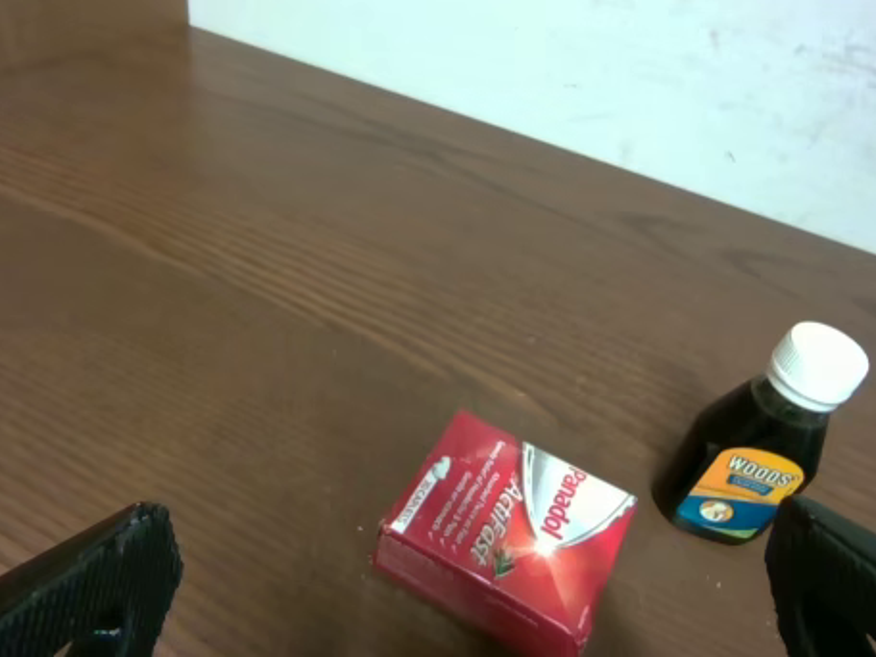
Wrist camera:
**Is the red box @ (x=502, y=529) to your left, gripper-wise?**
No

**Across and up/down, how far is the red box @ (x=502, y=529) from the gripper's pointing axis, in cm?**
1.8 right, 10.9 down

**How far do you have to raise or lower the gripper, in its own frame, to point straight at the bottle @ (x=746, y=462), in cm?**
9.8 down

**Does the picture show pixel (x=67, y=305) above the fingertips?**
Yes

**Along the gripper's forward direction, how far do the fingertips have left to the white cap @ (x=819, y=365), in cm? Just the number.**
12.8

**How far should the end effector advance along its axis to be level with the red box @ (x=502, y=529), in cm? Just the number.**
10.9

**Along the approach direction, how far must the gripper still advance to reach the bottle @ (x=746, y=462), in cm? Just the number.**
13.5

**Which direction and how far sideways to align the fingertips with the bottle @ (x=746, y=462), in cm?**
12.1 right

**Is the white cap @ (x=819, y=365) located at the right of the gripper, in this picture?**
Yes

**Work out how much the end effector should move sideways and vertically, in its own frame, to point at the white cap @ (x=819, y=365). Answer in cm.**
13.5 right, 4.7 down

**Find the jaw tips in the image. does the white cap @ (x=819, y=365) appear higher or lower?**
Higher

